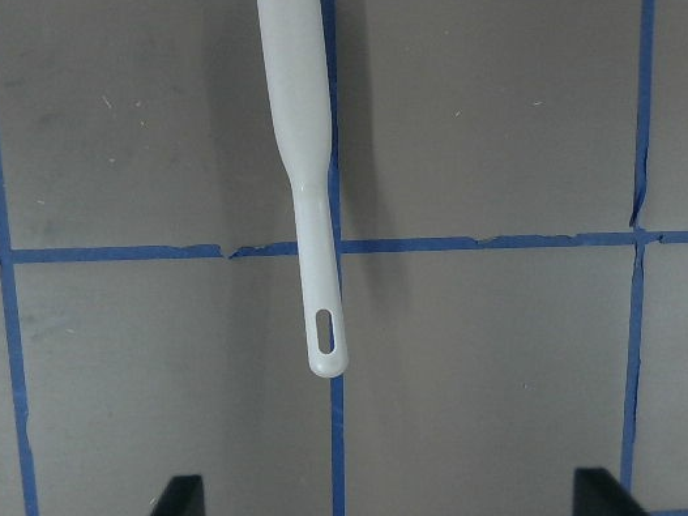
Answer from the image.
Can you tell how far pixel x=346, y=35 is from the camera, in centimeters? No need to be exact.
It's roughly 44 cm from the lens.
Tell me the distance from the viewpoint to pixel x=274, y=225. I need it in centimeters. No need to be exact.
It's about 46 cm away.
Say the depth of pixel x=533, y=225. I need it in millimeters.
478 mm from the camera.
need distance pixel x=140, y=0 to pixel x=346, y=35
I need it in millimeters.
About 148 mm apart.
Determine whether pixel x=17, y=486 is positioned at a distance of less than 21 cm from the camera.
No
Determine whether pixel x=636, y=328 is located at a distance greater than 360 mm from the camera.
Yes
